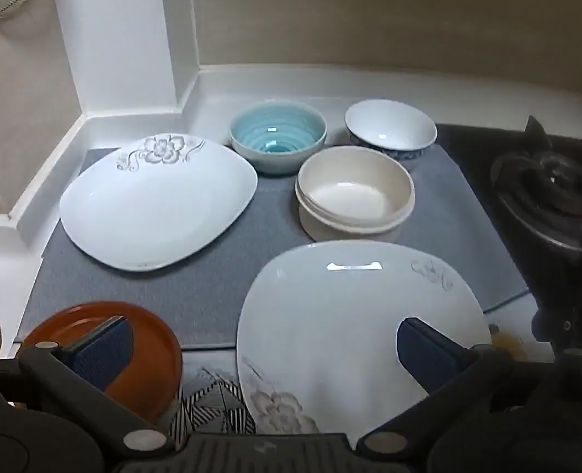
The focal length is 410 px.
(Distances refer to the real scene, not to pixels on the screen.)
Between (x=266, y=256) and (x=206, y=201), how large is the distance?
0.112 m

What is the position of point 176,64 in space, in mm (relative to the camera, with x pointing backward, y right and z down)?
(-518, -160, -240)

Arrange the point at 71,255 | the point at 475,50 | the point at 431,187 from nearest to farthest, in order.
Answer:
the point at 71,255, the point at 431,187, the point at 475,50

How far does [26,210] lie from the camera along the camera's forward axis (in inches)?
15.50

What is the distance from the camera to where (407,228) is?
0.435 meters

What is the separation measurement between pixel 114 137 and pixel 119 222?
18.4cm

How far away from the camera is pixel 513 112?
0.673 meters

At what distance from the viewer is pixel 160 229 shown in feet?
1.421

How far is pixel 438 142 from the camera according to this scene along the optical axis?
57.4 centimetres

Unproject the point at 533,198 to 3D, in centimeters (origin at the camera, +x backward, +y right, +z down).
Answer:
(-47.0, 32.3, -4.8)

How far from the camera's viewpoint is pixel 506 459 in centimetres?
5.1

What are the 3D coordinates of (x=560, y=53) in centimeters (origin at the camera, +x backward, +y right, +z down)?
(-60.8, 53.0, -35.0)

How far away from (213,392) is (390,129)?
1.320ft

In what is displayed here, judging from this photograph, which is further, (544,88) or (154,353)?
(544,88)

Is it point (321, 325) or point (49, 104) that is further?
point (49, 104)

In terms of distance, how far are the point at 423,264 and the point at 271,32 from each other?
1.506 feet

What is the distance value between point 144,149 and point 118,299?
0.232 m

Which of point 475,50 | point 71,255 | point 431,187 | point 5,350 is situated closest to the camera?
point 5,350

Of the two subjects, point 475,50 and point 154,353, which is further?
point 475,50

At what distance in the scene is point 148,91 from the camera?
521 mm

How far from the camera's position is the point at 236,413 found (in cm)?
29.2

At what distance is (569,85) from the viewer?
653 mm

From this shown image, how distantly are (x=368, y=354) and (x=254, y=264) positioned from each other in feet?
0.471
